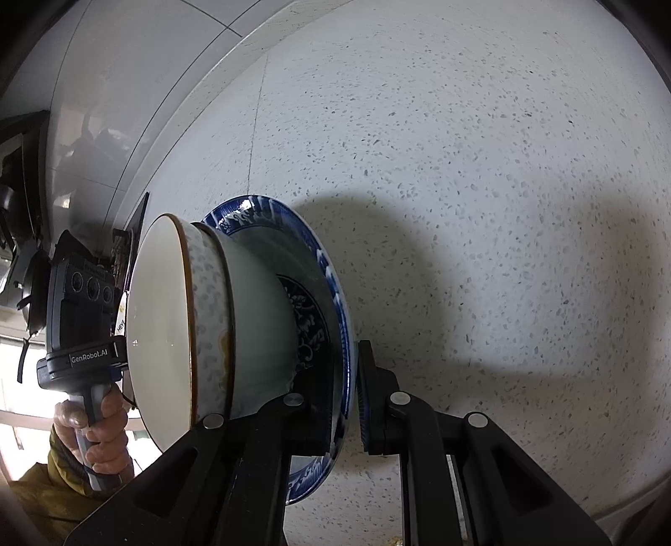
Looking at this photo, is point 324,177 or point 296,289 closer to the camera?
point 296,289

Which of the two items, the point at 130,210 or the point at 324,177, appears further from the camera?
the point at 130,210

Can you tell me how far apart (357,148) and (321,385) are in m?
0.144

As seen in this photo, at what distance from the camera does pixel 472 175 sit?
0.111m

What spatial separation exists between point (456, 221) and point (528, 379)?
0.083 meters

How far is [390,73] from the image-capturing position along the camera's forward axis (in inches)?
5.89

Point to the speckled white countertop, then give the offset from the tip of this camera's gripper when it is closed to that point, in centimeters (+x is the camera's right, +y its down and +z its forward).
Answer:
(503, 167), offset (8.4, -9.5, -2.7)

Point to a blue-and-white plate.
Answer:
(331, 294)

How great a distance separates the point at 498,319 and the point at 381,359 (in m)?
0.061

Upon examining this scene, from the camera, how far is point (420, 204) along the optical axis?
0.126 meters

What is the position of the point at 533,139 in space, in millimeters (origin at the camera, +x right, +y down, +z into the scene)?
(105, -77, 92)

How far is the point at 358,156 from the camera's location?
0.503 ft

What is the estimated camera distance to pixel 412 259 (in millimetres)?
125

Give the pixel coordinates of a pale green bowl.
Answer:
[260,318]

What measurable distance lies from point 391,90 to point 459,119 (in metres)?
0.062

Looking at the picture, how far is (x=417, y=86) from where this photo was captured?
0.135 m

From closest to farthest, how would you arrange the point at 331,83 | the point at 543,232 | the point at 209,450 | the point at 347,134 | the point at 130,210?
the point at 209,450 → the point at 543,232 → the point at 347,134 → the point at 331,83 → the point at 130,210

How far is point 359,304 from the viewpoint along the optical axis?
0.451 feet

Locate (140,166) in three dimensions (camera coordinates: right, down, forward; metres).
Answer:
(-0.547, -0.322, 0.501)

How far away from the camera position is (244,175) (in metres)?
0.227
